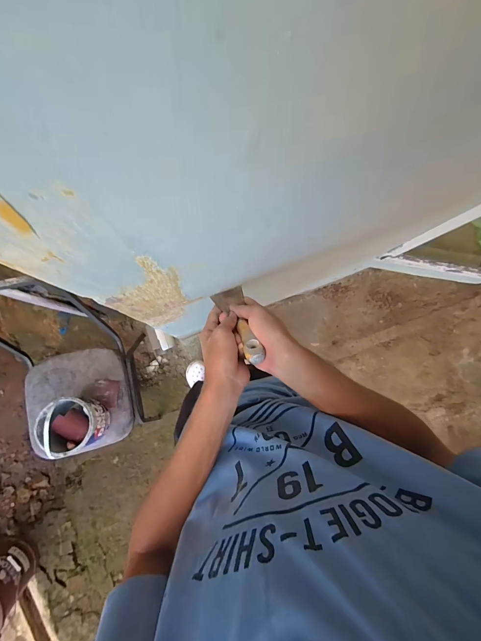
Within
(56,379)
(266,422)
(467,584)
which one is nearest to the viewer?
(467,584)

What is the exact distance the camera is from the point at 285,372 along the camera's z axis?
16.38 inches

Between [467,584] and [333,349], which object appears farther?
[333,349]

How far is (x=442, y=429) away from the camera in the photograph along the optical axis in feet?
5.985

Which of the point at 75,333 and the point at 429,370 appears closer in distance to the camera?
the point at 75,333

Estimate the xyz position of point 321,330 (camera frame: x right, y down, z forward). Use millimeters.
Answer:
(476, 61, 1817)

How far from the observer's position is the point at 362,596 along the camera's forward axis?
0.667 feet

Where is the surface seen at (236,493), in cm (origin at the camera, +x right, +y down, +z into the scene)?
(-0.5, 19.5, 34.7)

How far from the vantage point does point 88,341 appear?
5.542 ft

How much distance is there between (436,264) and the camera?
4.329ft

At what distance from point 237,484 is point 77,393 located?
1082mm

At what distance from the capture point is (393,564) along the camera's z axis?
0.720 feet

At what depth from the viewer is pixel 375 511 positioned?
26.0 cm

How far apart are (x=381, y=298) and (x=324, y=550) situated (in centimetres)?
182.5

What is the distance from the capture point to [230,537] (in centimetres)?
27.9

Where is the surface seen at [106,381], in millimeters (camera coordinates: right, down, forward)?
(-548, 251, 1259)

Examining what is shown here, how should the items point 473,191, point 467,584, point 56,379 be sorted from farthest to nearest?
point 56,379, point 473,191, point 467,584

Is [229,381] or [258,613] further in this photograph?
[229,381]

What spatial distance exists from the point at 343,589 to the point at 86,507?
5.841ft

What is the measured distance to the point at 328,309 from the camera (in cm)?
181.8

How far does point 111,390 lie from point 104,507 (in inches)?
31.35

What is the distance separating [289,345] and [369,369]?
1579mm

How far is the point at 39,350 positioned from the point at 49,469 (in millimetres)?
632
